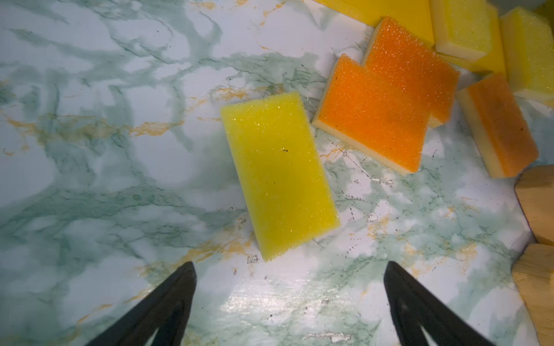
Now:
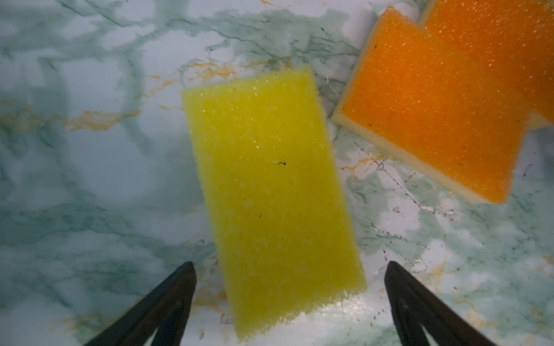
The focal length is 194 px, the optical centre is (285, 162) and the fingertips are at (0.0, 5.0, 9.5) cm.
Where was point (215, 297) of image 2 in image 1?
[243, 245]
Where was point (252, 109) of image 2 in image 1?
[265, 118]
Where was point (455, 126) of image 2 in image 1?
[386, 126]
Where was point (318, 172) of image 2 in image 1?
[307, 156]
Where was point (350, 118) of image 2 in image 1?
[324, 122]
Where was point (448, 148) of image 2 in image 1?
[383, 139]
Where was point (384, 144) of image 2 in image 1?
[345, 138]
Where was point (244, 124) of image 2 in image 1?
[260, 127]
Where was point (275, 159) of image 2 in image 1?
[281, 148]
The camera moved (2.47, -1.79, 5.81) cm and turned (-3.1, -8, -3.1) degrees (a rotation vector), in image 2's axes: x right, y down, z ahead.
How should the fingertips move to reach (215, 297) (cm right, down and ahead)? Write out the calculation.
Same point in image 1: (243, 245)
Lens distortion: small
With the camera's turn undone = (243, 245) rotated by (3.1, 8, 3.1) degrees = (267, 230)
Shift in y = 230 - 297 = -67 px
Pixels from centre = 230 - 162 = 68 px
Depth = (focal length × move down - pixels from centre × move ahead) / shift = (194 × (-1.79) - 68 × 5.81) / (-67) = (-347.26 - 395.08) / (-67) = -742.34 / (-67) = 11.1 cm
Right of the camera ≈ -4.0 cm
Down from the camera ≈ 7.3 cm
From the fingertips = (right, down, depth) - fingertips = (-4.0, 7.3, 11.1) - (0.0, 5.0, 9.5) = (-4.0, 2.3, 1.6) cm
Between the fingers? no
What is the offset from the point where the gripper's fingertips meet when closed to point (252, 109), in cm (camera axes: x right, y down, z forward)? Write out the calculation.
Same point in image 1: (265, 118)
Lens distortion: small
With the camera's turn undone = (265, 118) rotated by (3.1, 8, 3.1) degrees = (295, 107)
Shift in x = 295 - 252 = 43 px
Pixels from centre = 295 - 285 = 10 px
Depth = (focal length × move right - pixels from centre × move ahead) / shift = (194 × 2.47 - 10 × 5.81) / 43 = (479.18 - 58.1) / 43 = 421.08 / 43 = 9.8 cm
Right of the camera ≈ -1.7 cm
Down from the camera ≈ -2.5 cm
From the fingertips = (right, down, depth) - fingertips = (-1.7, -2.5, 9.8) - (0.0, 5.0, 9.5) = (-1.7, -7.5, 0.3) cm
Between the fingers? no
